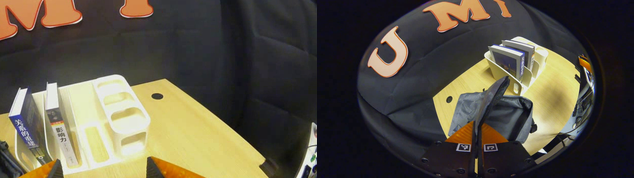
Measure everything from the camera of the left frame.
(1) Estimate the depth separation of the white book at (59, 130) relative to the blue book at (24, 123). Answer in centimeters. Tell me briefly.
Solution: 5.4 cm, approximately.
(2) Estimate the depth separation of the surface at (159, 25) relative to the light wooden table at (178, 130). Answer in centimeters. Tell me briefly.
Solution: 12.2 cm, approximately.
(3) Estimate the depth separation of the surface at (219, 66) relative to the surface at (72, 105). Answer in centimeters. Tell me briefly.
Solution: 54.7 cm, approximately.
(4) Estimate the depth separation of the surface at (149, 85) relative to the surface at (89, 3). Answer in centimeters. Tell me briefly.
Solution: 38.6 cm, approximately.
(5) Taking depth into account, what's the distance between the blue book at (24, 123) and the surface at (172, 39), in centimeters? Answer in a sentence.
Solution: It comes to 71.6 cm.
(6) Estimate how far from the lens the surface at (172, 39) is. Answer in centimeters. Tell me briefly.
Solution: Roughly 76.1 cm from the viewpoint.
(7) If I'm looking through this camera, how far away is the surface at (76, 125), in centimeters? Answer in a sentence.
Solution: The surface at (76, 125) sits about 50.3 cm away.
